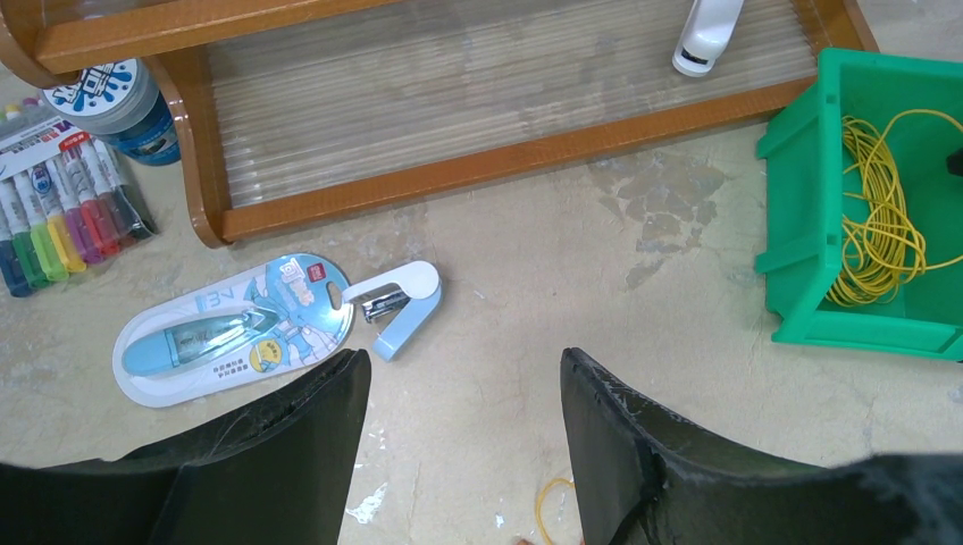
Suppose the frame gets spun around a half turn. Would the white stapler at 706,34 then be to the left or right of the blue stapler at 400,301?
(1) right (2) left
(2)
Moving sideways, through which edge could the white stapler at 706,34 leave the frame after the shorter trip: right or left?
(1) right (2) left
(1)
To tow the paint pot at 114,97 toward the nearer side edge of the picture, do you pull it right?
(1) no (2) yes
(1)
